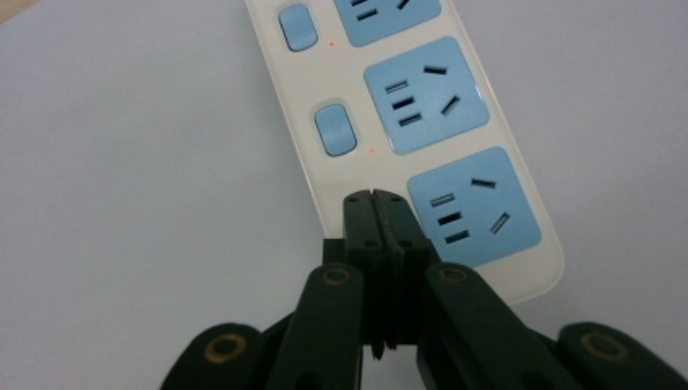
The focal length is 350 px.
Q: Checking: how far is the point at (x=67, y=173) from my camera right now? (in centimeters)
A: 16.8
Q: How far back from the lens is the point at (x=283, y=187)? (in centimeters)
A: 15.4
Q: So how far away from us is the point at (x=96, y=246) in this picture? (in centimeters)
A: 16.1
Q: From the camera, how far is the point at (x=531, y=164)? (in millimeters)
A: 143
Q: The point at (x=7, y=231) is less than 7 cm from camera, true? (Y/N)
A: N.
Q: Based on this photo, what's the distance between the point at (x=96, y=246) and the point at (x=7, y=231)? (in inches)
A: 1.9
